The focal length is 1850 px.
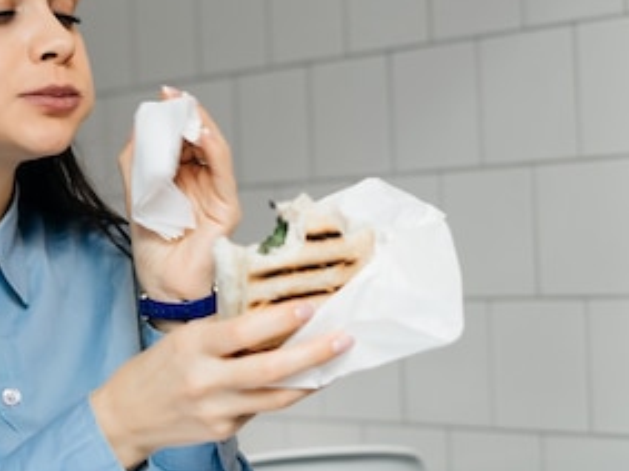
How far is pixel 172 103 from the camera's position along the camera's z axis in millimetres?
1326

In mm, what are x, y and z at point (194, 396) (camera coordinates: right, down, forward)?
(-74, 99, 1134)

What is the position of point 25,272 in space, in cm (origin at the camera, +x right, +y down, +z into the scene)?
(-26, 3, 164)

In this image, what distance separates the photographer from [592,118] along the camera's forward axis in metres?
2.25

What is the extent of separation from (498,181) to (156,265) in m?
0.93

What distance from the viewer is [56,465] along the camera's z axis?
4.02 feet

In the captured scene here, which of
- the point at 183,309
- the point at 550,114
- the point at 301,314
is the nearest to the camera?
the point at 301,314

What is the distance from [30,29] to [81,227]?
0.24 m

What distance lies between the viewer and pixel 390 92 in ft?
8.29

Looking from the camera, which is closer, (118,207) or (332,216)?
(332,216)

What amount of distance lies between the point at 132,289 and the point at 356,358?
0.65 metres

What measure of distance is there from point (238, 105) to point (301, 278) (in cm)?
170

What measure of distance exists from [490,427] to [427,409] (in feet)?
0.40

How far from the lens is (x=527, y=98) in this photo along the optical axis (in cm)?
233

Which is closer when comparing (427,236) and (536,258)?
(427,236)

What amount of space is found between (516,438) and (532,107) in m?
0.42

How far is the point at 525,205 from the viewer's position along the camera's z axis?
234 centimetres

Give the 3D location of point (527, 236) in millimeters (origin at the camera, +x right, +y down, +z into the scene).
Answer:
(268, 1, 2337)

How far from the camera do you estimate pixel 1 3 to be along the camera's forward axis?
5.13ft

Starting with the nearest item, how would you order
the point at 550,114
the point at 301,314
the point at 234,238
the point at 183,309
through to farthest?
the point at 301,314
the point at 183,309
the point at 550,114
the point at 234,238

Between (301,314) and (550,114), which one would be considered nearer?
(301,314)

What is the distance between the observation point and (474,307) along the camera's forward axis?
7.92ft

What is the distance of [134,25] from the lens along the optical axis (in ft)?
9.66
